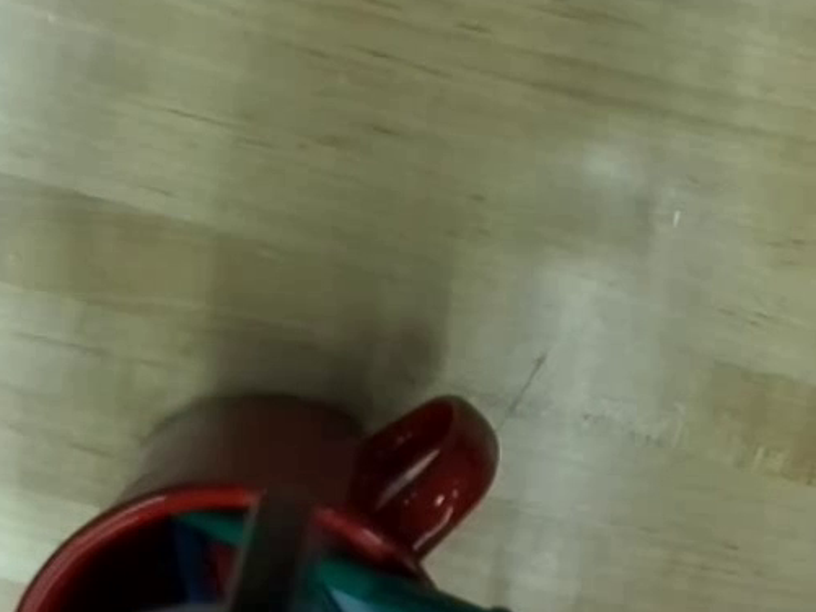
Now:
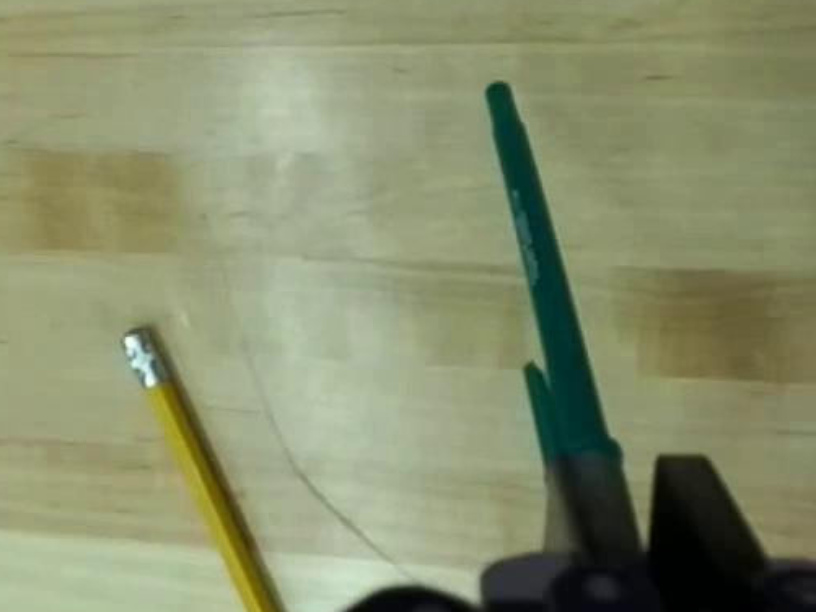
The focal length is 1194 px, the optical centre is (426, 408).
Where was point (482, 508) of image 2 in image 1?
out of view
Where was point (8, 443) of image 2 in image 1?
out of view
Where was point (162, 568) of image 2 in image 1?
out of view
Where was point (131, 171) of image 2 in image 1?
out of view
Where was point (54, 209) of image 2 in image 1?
out of view
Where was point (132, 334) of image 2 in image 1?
out of view
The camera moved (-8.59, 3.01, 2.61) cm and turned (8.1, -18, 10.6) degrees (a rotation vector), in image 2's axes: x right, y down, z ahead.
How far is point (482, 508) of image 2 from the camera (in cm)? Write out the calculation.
In image 1: out of view, so can't triangulate
Depth by eye ≈ 30.7 cm
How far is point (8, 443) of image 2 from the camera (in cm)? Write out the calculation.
In image 1: out of view, so can't triangulate
Depth by eye ≈ 33.5 cm
